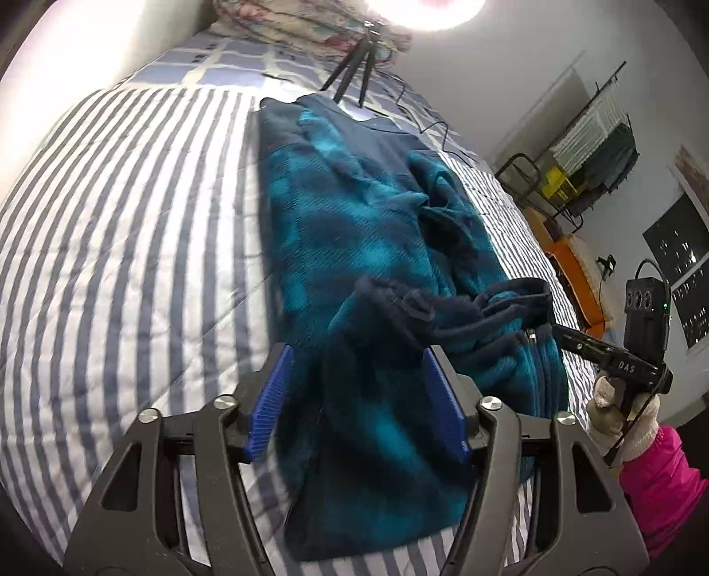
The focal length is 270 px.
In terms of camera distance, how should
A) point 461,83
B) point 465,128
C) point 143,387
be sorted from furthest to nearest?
1. point 465,128
2. point 461,83
3. point 143,387

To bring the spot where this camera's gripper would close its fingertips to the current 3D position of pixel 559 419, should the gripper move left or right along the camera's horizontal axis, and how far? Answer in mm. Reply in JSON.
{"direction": "right", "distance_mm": 64}

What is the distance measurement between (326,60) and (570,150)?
184.6 cm

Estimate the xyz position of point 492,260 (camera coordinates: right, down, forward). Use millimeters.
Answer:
(152, -22, 273)

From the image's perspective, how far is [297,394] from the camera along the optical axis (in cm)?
13.1

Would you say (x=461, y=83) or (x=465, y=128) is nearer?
(x=461, y=83)

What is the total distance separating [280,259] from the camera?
165mm

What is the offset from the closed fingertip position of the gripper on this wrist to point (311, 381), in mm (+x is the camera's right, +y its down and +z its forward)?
(-22, 17, 1)

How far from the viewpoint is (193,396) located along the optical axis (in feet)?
0.372

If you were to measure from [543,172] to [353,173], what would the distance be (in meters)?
2.246

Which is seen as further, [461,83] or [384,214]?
[461,83]

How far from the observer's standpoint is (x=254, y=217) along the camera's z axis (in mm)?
199

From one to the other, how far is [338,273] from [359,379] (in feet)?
0.209

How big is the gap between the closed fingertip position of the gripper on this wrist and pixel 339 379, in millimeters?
16

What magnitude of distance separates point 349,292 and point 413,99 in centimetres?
100.0

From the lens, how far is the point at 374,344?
134 mm

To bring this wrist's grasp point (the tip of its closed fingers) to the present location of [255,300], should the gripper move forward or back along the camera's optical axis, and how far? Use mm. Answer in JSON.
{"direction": "forward", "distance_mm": 34}

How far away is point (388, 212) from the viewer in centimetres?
21.3

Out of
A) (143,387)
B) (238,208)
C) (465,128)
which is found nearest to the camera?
(143,387)

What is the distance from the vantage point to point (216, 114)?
9.86 inches

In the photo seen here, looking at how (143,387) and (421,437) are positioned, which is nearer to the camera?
(143,387)

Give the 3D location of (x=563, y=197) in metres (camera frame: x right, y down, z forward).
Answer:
(1.799, -0.715, 1.756)

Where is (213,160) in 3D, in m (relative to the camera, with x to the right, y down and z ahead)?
(-0.133, -0.112, 0.212)

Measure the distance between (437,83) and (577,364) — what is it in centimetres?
166.4

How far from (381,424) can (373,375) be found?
27 millimetres

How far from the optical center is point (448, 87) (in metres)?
1.326

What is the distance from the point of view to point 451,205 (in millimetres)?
282
